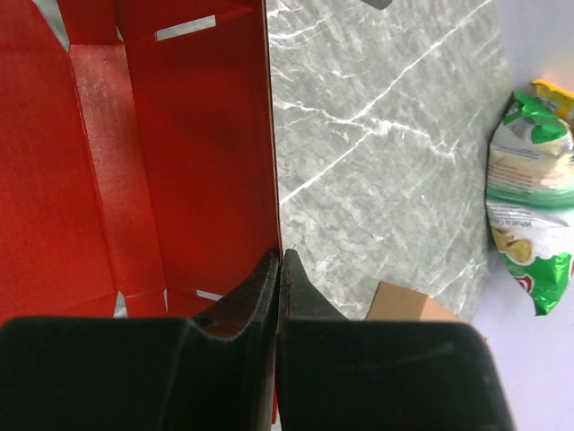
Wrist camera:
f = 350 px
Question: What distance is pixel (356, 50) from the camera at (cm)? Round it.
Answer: 28 cm

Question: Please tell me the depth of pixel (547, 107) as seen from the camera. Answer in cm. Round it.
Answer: 47 cm

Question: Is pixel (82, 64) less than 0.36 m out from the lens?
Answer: Yes

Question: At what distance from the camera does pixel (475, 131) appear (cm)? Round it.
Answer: 45 cm

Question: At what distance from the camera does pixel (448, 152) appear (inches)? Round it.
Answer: 16 in

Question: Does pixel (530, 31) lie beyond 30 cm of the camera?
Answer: Yes

